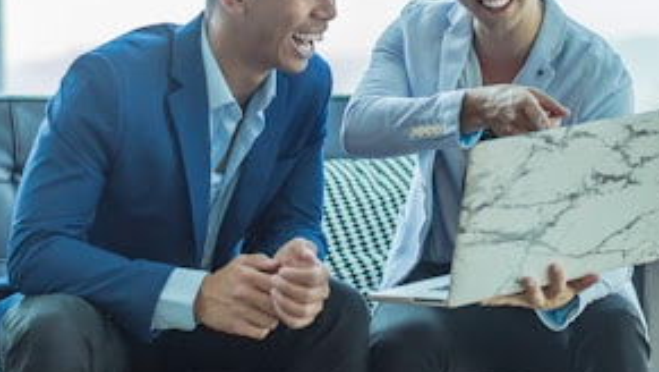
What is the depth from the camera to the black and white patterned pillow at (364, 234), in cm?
292.4
